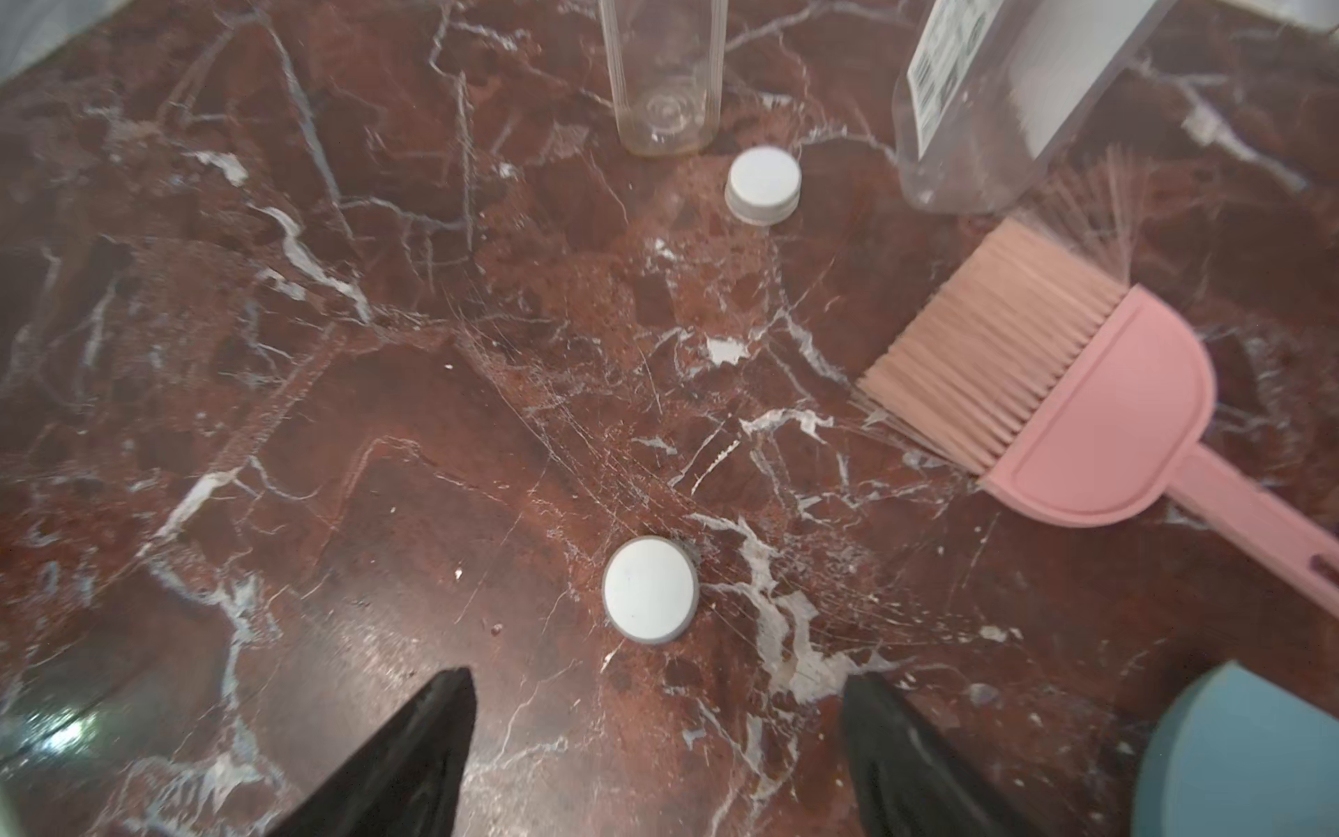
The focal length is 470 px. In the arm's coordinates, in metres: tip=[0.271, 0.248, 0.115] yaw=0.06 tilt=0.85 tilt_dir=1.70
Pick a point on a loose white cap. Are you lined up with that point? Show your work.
Loose white cap: at (650, 589)
Going straight down, the gripper lands at: (678, 659)
Offset right in the image: about -0.011 m
Offset up in the image: about 0.024 m
Image right, in the arm's axes = (cos(yaw), sin(yaw)) = (cos(0.06), sin(0.06)) = (0.998, 0.060)
Image up, in the arm's axes = (-sin(yaw), cos(yaw)) = (-0.060, 0.998)
Move = offset right * image right + offset up * image up = -0.011 * (0.998, 0.060) + 0.024 * (-0.060, 0.998) = (-0.012, 0.023) m
New position = tip + move = (0.271, 0.248) + (-0.012, 0.023) = (0.259, 0.271) m
Length of the move = sqrt((-0.012)^2 + 0.023^2) = 0.026 m
Lined up (within 0.02 m)? 0.026 >= 0.02, so no
